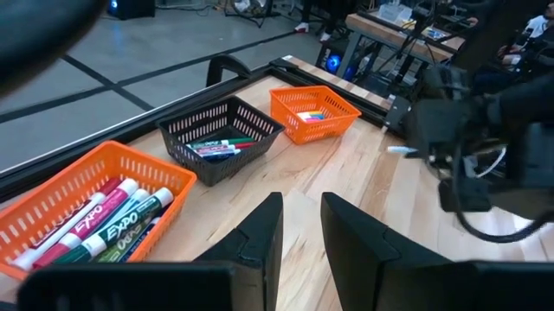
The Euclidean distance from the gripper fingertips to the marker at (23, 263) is 25.9 centimetres.
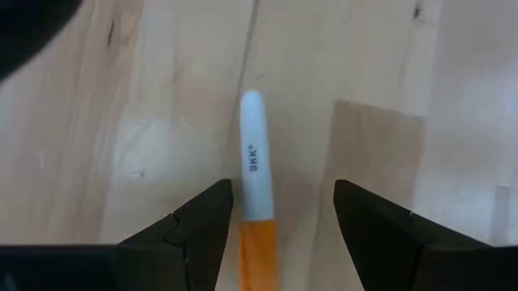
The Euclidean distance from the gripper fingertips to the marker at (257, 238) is 2.1 centimetres.
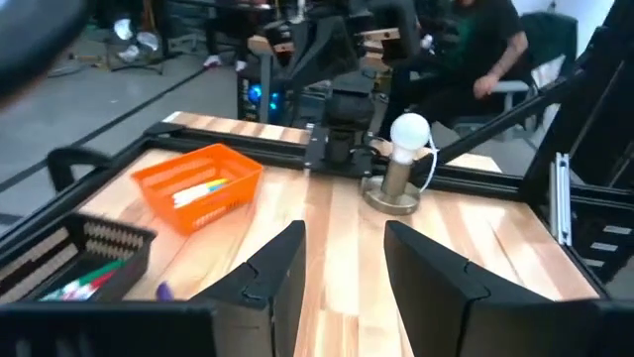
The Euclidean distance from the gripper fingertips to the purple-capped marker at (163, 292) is 30.3 centimetres.
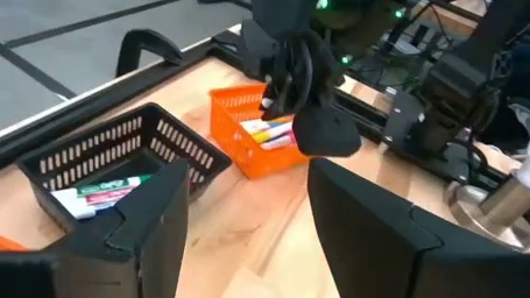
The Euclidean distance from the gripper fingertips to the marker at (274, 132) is 38.7 centimetres.
